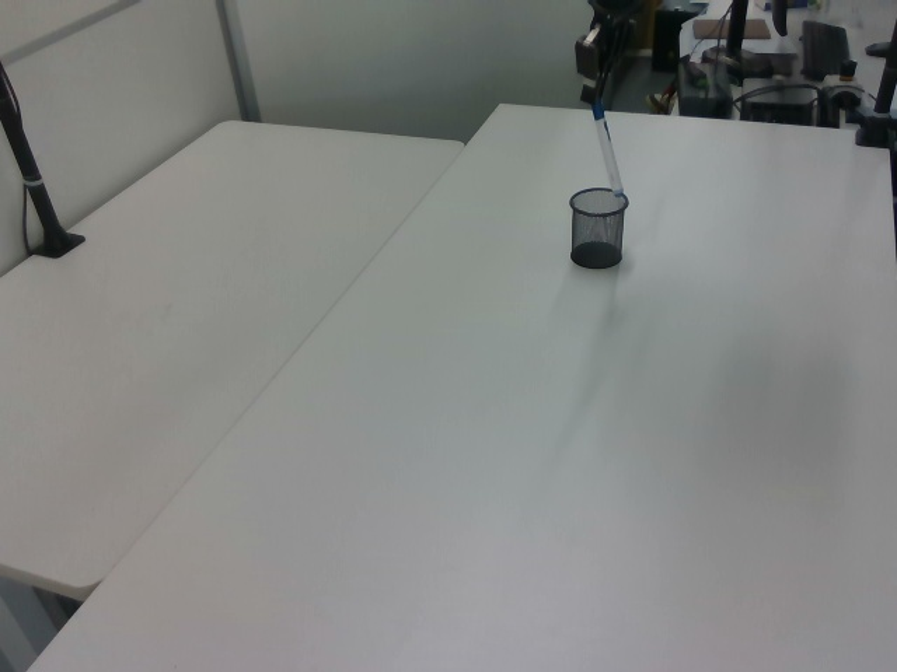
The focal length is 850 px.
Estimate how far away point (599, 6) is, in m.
1.061
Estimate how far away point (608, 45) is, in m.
1.098
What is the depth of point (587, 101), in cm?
116.2
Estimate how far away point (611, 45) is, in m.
1.098
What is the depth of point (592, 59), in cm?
108.0
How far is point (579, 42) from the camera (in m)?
1.073
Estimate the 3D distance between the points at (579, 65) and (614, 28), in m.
0.061
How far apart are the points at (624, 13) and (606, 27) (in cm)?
2.7
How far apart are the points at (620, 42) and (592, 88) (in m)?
0.067
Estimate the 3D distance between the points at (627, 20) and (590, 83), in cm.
9.1
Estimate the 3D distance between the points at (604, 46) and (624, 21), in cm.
4.8
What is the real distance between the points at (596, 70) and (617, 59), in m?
0.064
